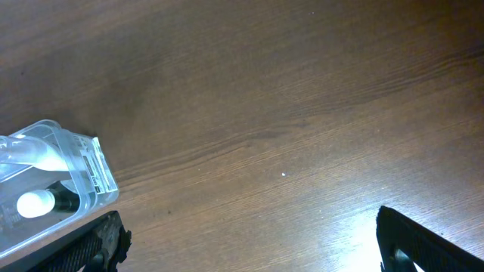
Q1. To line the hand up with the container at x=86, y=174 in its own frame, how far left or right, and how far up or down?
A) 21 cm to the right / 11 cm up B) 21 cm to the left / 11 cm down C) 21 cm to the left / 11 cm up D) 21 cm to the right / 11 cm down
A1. B

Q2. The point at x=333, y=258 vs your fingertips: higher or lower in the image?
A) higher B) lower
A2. B

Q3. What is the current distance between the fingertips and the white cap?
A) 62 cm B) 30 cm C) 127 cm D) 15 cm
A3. B

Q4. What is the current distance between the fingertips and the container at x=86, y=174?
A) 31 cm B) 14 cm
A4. A

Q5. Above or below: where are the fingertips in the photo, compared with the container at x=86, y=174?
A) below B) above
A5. A

